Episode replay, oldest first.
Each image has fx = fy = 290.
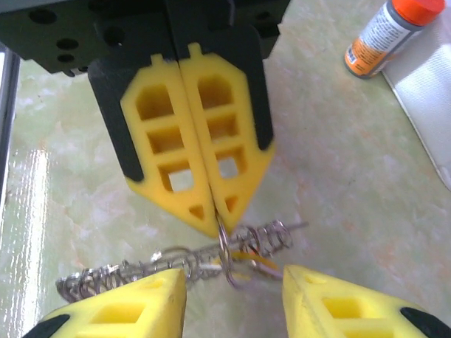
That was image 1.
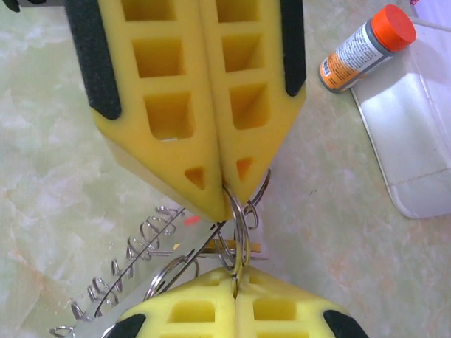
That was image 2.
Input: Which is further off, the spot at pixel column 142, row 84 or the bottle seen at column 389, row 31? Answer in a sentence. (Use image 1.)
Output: Comparing how far the spot at pixel column 142, row 84 and the bottle seen at column 389, row 31 are from the camera, the farther is the bottle seen at column 389, row 31.
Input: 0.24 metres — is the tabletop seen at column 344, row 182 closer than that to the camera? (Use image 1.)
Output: no
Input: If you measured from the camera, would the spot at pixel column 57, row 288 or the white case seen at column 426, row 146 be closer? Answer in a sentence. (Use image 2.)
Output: Of the spot at pixel column 57, row 288 and the white case seen at column 426, row 146, nearest the camera position is the spot at pixel column 57, row 288.
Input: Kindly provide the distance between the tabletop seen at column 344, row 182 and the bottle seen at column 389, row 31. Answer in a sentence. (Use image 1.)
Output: A string stretched from the tabletop seen at column 344, row 182 to the bottle seen at column 389, row 31 would measure 0.180 metres.
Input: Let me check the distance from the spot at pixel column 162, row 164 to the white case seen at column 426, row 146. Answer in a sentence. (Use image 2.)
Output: The Euclidean distance from the spot at pixel column 162, row 164 to the white case seen at column 426, row 146 measures 0.366 metres.
